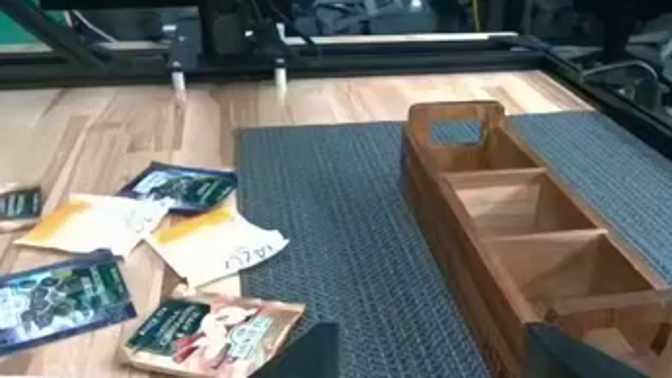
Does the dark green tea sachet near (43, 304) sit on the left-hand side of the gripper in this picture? yes
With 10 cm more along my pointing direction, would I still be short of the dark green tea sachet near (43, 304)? yes
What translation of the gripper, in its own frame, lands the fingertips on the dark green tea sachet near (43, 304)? left by 19.3 cm, down by 9.7 cm and forward by 21.0 cm
